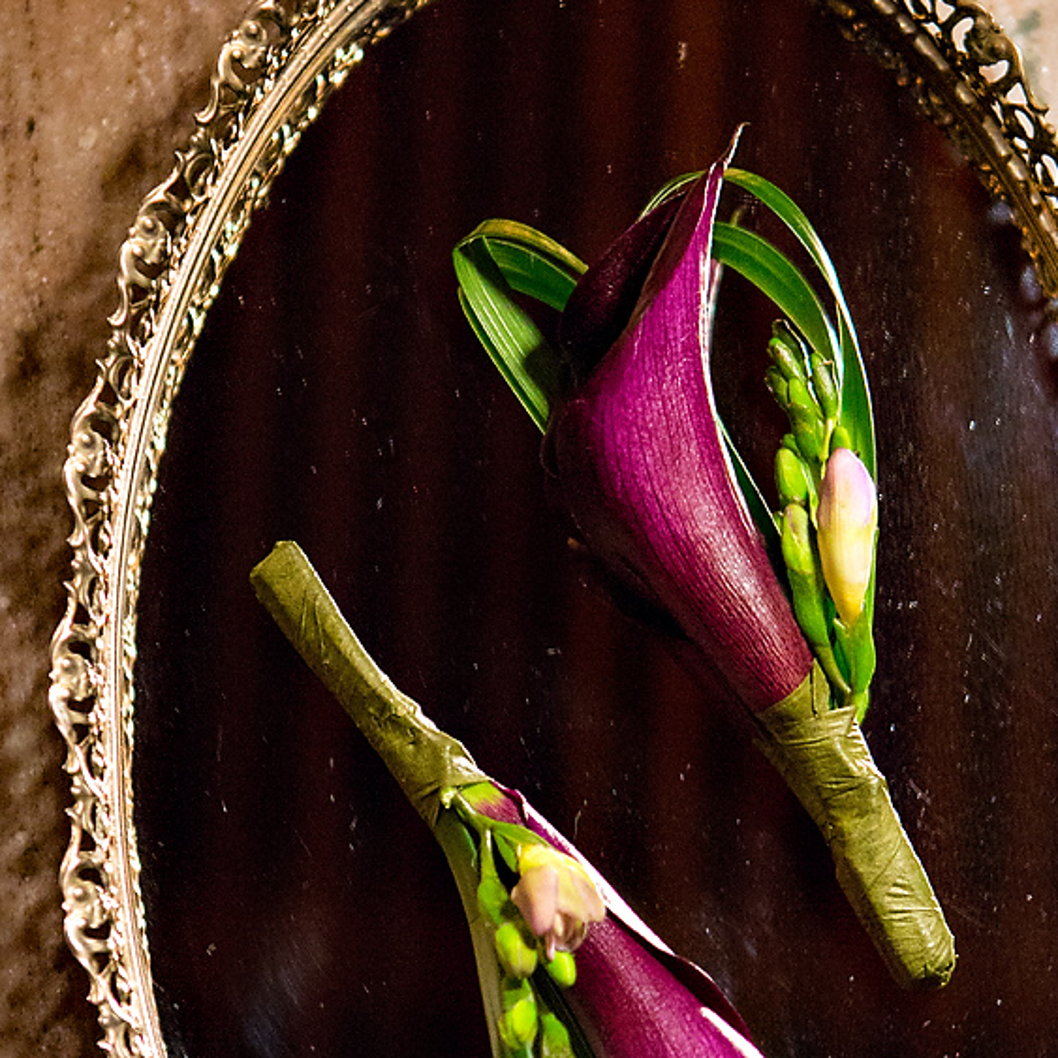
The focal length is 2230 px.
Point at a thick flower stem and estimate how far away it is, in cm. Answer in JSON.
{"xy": [859, 829], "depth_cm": 32.2}
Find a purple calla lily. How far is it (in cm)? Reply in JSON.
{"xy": [700, 497], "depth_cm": 32.2}
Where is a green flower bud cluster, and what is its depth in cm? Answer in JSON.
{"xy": [803, 504], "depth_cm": 32.6}
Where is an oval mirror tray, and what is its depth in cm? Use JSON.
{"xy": [609, 735], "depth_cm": 32.4}
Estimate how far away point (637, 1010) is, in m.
0.31
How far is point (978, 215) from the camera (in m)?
0.34
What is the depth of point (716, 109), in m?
0.34
